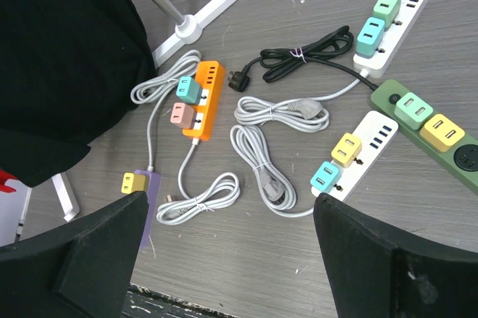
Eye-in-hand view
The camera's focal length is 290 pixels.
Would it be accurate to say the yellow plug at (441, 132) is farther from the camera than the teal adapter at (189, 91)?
No
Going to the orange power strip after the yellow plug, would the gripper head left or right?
Left
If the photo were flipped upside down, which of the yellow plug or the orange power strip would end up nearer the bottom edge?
The orange power strip
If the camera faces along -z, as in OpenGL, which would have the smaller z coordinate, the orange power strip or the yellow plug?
The orange power strip
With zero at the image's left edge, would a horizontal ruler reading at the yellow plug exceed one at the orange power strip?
Yes
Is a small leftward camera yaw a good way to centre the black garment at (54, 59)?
Yes
